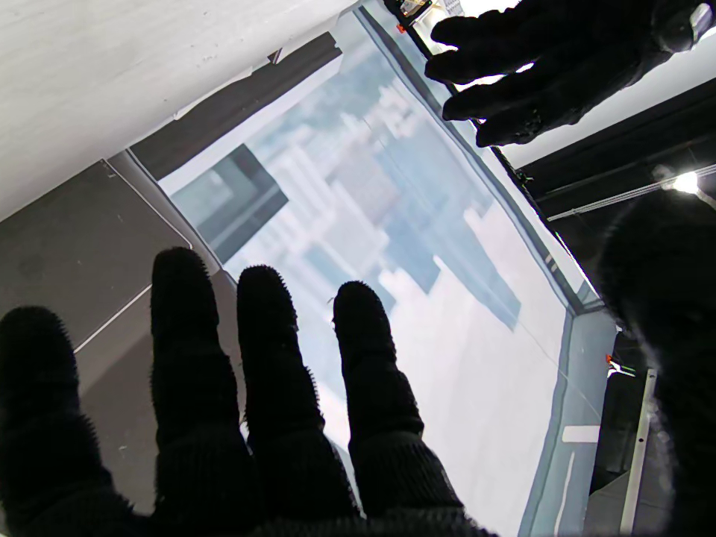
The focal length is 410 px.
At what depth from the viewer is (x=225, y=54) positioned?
504 millimetres

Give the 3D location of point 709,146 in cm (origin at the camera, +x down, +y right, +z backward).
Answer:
(-80.1, 229.0, -294.6)

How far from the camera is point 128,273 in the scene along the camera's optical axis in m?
0.50

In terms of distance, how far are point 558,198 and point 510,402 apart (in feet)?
9.94

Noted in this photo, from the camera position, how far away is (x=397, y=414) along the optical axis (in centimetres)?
10.5

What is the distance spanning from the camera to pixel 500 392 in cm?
93.4

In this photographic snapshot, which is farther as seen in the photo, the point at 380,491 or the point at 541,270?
the point at 541,270

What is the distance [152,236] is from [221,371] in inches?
20.29

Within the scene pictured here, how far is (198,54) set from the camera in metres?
0.44

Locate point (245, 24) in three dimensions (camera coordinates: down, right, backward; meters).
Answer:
(-0.293, -0.135, -0.476)

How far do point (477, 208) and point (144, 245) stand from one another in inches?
31.31

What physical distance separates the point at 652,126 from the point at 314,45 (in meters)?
3.17

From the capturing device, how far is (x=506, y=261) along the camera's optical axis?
3.530 feet

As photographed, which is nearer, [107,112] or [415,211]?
[107,112]

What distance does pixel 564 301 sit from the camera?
1.20m

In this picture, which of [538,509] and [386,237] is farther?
[538,509]

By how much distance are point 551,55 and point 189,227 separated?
19.27 inches

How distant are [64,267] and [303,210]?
1.273ft

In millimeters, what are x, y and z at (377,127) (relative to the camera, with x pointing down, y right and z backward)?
(-307, 38, -899)

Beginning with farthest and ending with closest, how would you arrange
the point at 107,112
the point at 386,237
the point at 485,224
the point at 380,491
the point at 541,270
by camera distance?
the point at 541,270
the point at 485,224
the point at 386,237
the point at 107,112
the point at 380,491

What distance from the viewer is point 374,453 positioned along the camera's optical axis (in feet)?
0.33

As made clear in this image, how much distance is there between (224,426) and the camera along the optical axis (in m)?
0.09

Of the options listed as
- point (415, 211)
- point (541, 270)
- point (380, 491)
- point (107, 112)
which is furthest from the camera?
point (541, 270)
